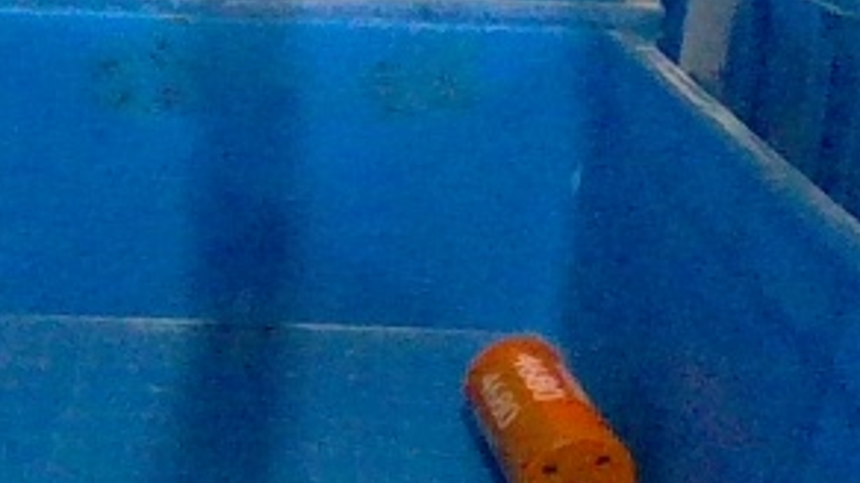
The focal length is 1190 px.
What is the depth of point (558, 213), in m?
0.562
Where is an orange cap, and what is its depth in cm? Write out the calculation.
Location: (546, 434)
Endpoints: (497, 461), (599, 410)
Apparent size = √((599 − 497)² + (461 − 410)²) = 114 px
True size ≈ 4.3 cm
Distance = focal length × true size ÷ apparent size = 1190 × 4.3 ÷ 114 = 44.9 cm
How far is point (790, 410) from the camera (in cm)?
32.2
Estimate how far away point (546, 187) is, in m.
0.557
